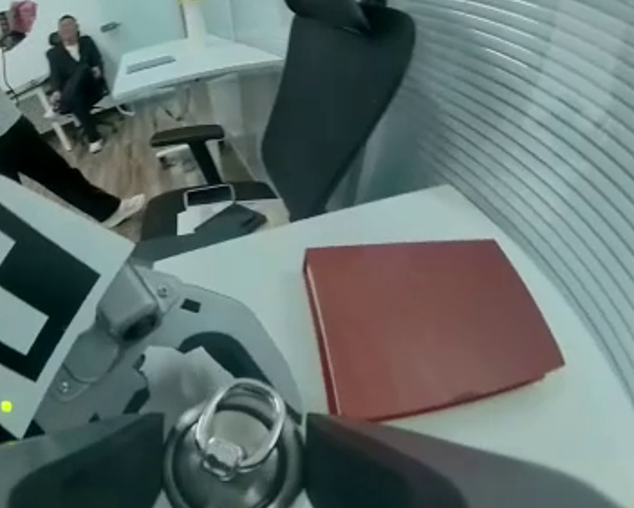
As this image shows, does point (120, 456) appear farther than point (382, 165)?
No

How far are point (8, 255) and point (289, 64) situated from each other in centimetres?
74.9

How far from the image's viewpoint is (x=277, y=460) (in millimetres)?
85

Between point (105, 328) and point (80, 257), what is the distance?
32 millimetres

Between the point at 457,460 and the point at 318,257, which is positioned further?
the point at 318,257

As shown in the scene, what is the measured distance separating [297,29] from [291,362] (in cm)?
71.9

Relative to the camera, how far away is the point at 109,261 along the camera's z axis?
3.37 inches

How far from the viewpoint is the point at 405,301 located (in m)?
0.263

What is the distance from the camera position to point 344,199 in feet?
2.694

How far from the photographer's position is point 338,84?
18.29 inches

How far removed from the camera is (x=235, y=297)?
11.16 inches

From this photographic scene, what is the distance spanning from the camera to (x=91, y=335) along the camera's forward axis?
0.086m

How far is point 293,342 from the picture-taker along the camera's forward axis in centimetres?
25.8

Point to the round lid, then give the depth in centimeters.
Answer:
(230, 476), 7.6 centimeters

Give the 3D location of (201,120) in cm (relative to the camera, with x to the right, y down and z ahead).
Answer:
(-43.2, -55.0, 97.7)

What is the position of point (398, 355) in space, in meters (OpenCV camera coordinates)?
(0.070, 0.082, 0.225)

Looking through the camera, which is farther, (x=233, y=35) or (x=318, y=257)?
(x=233, y=35)

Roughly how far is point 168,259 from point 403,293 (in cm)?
27.3
